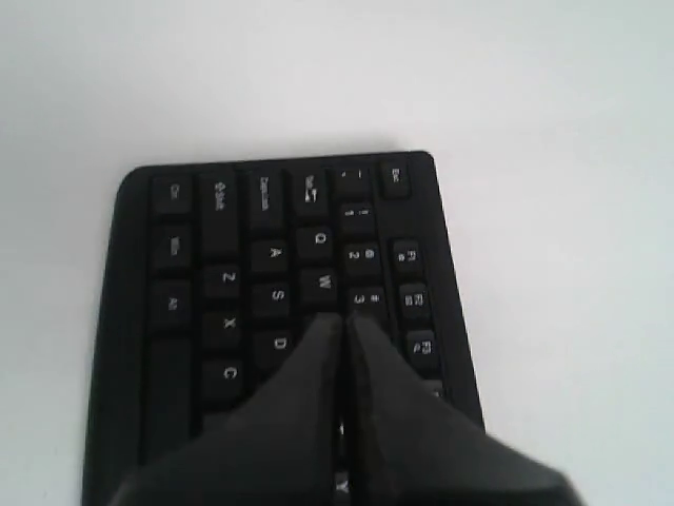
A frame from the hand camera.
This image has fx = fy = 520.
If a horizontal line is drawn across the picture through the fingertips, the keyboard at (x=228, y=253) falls above it.
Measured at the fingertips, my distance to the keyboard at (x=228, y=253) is 4 inches.
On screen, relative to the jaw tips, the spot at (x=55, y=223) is higher.
